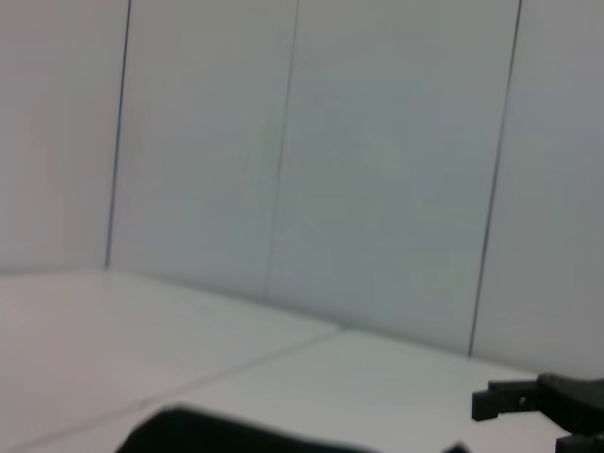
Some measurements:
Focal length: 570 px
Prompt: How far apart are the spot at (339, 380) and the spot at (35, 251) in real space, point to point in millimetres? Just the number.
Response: 690

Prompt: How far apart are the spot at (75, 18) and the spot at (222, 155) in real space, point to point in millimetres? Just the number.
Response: 377

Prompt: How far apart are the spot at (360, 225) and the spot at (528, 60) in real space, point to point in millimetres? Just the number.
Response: 367

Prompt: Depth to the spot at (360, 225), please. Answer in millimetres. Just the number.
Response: 1005

